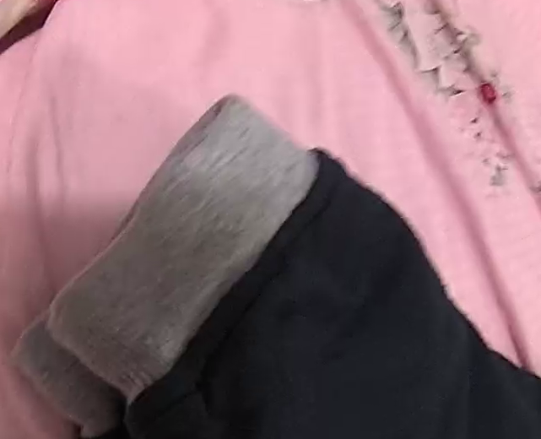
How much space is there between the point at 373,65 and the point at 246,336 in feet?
0.677

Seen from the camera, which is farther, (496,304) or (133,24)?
(496,304)

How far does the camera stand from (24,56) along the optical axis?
7.71 inches

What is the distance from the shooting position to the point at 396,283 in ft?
0.545

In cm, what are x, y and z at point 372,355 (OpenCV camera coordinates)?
(3.2, 4.2, 15.7)

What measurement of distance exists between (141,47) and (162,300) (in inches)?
5.58

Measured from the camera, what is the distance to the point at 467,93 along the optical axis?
1.054 feet

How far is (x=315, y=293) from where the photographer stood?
5.78 inches

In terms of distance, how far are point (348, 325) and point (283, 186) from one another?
4.6 centimetres

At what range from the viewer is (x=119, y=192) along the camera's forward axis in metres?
0.187

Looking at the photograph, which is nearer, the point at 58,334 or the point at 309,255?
the point at 58,334

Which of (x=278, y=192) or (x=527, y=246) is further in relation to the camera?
(x=527, y=246)

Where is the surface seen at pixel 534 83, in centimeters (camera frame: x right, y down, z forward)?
(21.4, -12.1, 37.7)

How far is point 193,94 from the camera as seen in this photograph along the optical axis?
0.730 feet

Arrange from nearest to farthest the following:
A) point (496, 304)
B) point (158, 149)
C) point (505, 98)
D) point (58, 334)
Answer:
point (58, 334), point (158, 149), point (496, 304), point (505, 98)

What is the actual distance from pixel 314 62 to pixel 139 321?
189 mm

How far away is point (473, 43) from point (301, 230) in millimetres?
279

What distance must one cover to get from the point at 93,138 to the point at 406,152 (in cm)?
15.9

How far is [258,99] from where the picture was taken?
0.238m

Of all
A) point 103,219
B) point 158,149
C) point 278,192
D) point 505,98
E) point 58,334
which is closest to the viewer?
point 58,334

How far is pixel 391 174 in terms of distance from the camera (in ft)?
0.843

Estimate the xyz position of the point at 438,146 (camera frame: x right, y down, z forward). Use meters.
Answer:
(0.095, -0.044, 0.284)

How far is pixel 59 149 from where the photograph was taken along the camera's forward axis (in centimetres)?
18.2
